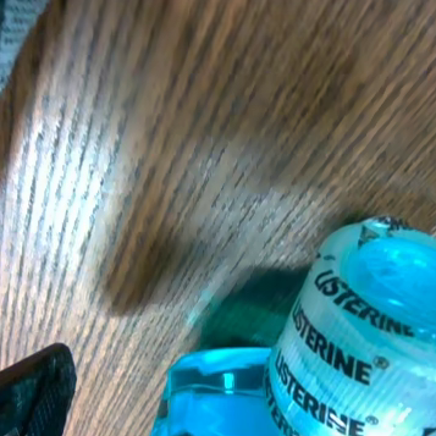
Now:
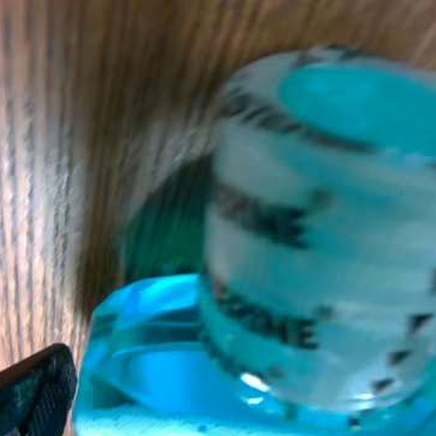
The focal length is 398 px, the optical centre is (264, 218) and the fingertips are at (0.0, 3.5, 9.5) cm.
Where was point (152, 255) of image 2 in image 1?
[212, 325]
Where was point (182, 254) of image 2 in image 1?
[237, 327]
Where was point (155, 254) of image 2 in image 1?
[215, 324]
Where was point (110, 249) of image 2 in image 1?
[179, 317]
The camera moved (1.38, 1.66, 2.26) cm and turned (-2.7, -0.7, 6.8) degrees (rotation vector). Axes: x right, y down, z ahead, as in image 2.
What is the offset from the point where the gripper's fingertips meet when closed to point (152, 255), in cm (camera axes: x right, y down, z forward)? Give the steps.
In image 1: (212, 325)
Lens distortion: small
Corrected for the turn = (212, 325) rotated by (2.7, 0.7, -6.8) degrees = (229, 310)
Shift in x = 229 - 152 = 77 px
Pixels from centre = 229 - 264 = -35 px
Depth = (focal length * move right - pixels from centre * move ahead) / shift = (398 * 1.38 - (-35) * 2.26) / 77 = (549.24 - (-79.1)) / 77 = 628.34 / 77 = 8.2 cm
Right of the camera = (x - centre x) * depth / focal length = (152 - 264) * 8.2 / 398 = -2.3 cm
Down from the camera = (y - centre y) * depth / focal length = (255 - 218) * 8.2 / 398 = 0.8 cm
From the fingertips = (right, down, depth) - fingertips = (-2.3, 0.8, 8.2) - (0.0, 3.5, 9.5) = (-2.3, -2.7, -1.3) cm
Would closing now pinch that exact spot? no
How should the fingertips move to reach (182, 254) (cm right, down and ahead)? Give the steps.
In image 1: (237, 327)
Lens distortion: small
Corrected for the turn = (237, 327) rotated by (2.7, 0.7, -6.8) degrees = (254, 309)
Shift in x = 254 - 182 = 72 px
Pixels from centre = 254 - 264 = -10 px
Depth = (focal length * move right - pixels from centre * move ahead) / shift = (398 * 1.38 - (-10) * 2.26) / 72 = (549.24 - (-22.6)) / 72 = 571.84 / 72 = 7.9 cm
Right of the camera = (x - centre x) * depth / focal length = (182 - 264) * 7.9 / 398 = -1.6 cm
Down from the camera = (y - centre y) * depth / focal length = (254 - 218) * 7.9 / 398 = 0.7 cm
From the fingertips = (right, down, depth) - fingertips = (-1.6, 0.7, 7.9) - (0.0, 3.5, 9.5) = (-1.6, -2.8, -1.6) cm
Would closing now pinch that exact spot? no
